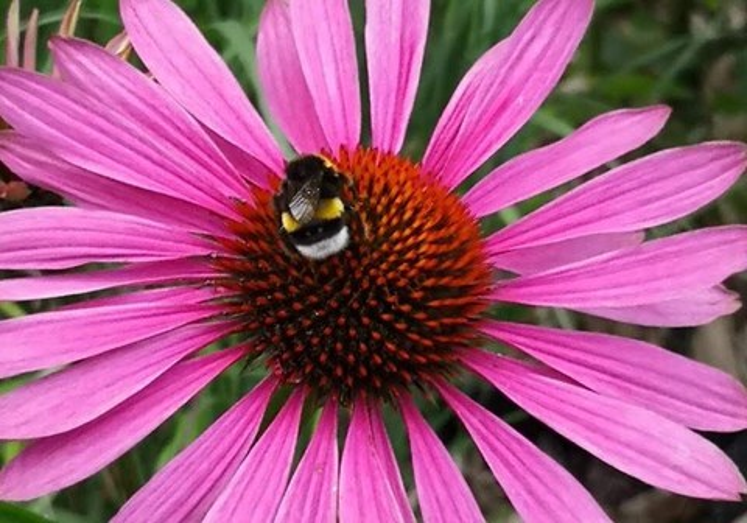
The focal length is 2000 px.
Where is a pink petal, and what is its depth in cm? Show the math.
Location: (565, 157)
Opposite edges: (466, 204), (668, 109)
Span in the image = sqrt((668 - 466)**2 + (204 - 109)**2) = 223 px
True span ~ 3.0 cm
Depth = focal length * true span / span in the image = 2000 * 3.0 / 223 = 26.9 cm
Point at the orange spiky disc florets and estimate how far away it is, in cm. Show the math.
Location: (361, 285)
Opposite edges: (240, 319), (483, 251)
Span in the image = sqrt((483 - 240)**2 + (319 - 251)**2) = 252 px
True span ~ 3.2 cm
Depth = focal length * true span / span in the image = 2000 * 3.2 / 252 = 25.4 cm
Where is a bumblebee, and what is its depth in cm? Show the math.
Location: (313, 207)
Opposite edges: (307, 156), (321, 259)
Span in the image = sqrt((321 - 307)**2 + (259 - 156)**2) = 104 px
True span ~ 1.2 cm
Depth = focal length * true span / span in the image = 2000 * 1.2 / 104 = 23.1 cm
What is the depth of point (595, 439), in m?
0.24
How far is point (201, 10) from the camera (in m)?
0.32
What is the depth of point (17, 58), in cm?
25.7
